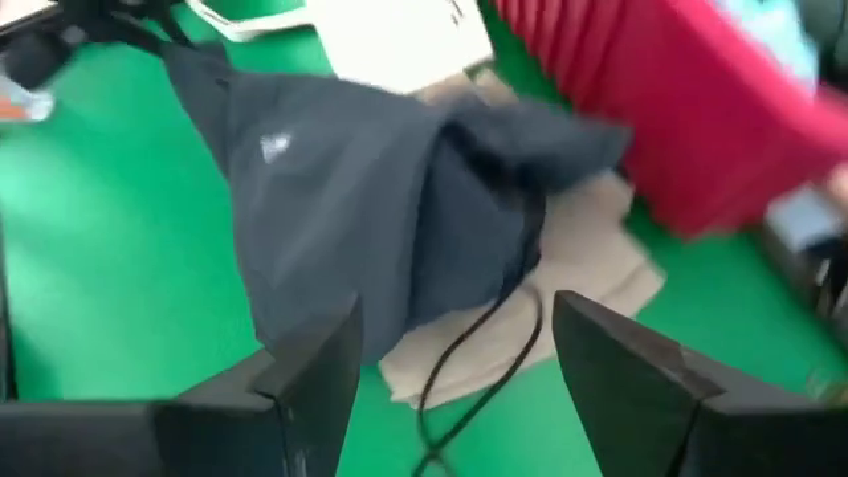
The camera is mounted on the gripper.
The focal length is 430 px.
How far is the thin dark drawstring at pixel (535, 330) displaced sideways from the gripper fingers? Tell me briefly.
Just about 9.2 centimeters right.

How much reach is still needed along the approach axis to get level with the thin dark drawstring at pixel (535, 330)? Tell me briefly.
24.4 centimeters more.

